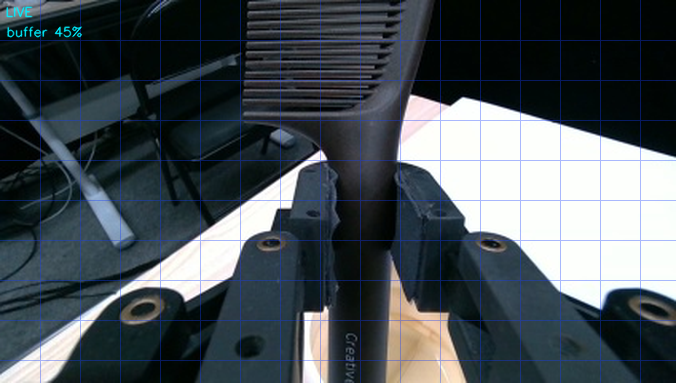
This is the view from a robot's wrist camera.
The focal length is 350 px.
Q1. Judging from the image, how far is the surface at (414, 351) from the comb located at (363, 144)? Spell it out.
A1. twenty centimetres

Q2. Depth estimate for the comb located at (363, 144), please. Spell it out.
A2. ten centimetres

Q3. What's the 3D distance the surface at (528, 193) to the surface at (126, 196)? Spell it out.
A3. one hundred fifty centimetres

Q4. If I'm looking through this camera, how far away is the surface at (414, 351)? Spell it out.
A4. twenty-four centimetres

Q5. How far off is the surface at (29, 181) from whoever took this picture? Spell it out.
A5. one hundred fifty centimetres

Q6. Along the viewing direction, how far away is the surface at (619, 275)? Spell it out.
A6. twenty-eight centimetres

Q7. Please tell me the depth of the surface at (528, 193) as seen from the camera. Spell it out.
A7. thirty-five centimetres

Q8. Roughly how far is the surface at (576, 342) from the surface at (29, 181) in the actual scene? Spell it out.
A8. two hundred centimetres

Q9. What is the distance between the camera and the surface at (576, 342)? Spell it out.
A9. five centimetres

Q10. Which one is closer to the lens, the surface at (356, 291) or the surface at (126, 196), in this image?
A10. the surface at (356, 291)

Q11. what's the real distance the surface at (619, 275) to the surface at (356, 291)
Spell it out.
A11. twenty-eight centimetres

